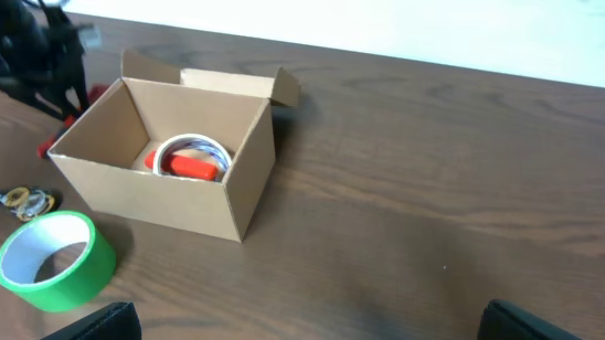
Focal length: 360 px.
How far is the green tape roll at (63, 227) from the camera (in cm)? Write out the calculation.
Real span: about 9.9 cm
Opposite edges: (24, 224), (83, 302)
Apparent span = sqrt((83 - 24)^2 + (302 - 224)^2) = 98 px
Depth = focal length * real span / apparent span = 360 * 9.9 / 98 = 36.4 cm
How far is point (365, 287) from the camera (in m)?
0.36
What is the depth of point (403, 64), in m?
0.63
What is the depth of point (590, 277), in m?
0.37
